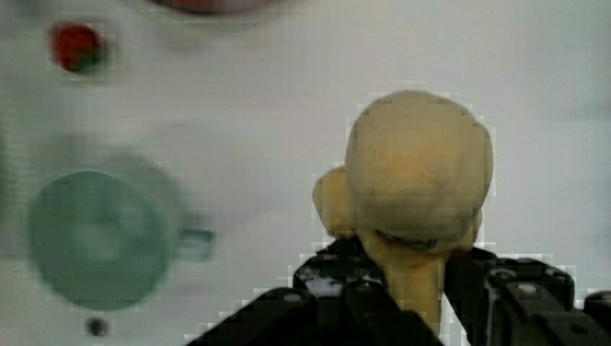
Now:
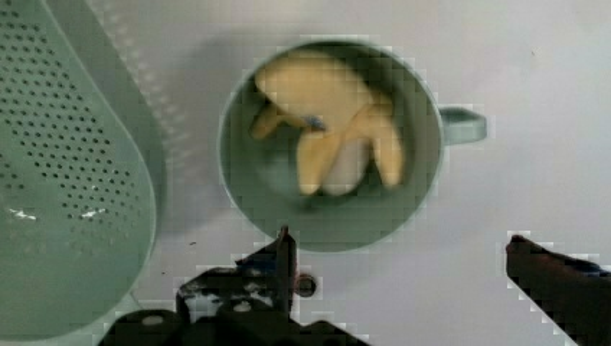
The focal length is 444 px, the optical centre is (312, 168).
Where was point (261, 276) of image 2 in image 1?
on the gripper
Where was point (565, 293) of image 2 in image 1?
on the gripper
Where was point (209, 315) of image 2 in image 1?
on the gripper
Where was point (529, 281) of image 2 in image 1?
on the gripper
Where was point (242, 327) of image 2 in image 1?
on the gripper
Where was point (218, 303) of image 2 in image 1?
on the gripper
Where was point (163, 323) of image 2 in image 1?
on the gripper
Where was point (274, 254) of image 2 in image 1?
on the gripper
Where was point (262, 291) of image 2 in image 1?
on the gripper
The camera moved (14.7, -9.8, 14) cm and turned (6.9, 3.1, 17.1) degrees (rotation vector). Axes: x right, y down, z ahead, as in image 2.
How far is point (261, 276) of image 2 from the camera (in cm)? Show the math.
In image 1: it moves with the camera, so can't triangulate
Estimated depth ≈ 12.1 cm
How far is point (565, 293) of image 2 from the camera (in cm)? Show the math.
In image 1: it moves with the camera, so can't triangulate
Estimated depth ≈ 13.4 cm
